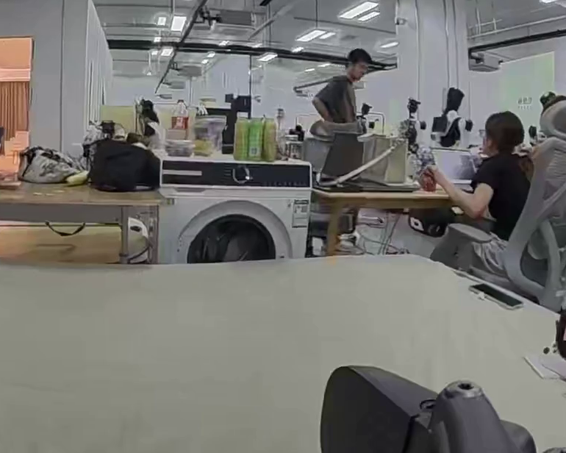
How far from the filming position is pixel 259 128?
152.5cm

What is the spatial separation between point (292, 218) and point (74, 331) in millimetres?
1053

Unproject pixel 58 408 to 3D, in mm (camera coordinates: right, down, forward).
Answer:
(-275, 253, 468)

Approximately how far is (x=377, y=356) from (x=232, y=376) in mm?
273

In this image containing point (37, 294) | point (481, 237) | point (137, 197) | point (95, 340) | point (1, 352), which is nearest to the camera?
point (1, 352)

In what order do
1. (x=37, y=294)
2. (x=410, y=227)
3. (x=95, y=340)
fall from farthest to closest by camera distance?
1. (x=410, y=227)
2. (x=37, y=294)
3. (x=95, y=340)

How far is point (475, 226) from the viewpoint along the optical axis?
178.5 cm

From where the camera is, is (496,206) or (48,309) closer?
(48,309)

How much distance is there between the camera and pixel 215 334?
0.782 m

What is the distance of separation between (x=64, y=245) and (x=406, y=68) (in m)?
6.591

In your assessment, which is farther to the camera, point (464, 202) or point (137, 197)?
point (464, 202)

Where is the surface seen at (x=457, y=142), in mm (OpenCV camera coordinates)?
(1912, -816, 4308)

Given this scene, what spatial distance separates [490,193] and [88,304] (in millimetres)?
1636

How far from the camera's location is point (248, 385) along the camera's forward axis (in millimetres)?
622

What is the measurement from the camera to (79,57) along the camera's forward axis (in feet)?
17.587

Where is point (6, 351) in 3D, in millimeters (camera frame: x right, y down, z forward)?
(-427, 220, 556)

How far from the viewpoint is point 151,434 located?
0.470 metres

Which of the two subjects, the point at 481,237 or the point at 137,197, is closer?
the point at 137,197

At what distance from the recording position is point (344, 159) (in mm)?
1889

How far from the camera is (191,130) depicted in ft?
5.888

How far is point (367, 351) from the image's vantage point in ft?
2.523

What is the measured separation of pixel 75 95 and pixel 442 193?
5.506 metres

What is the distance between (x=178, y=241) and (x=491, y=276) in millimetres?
1295
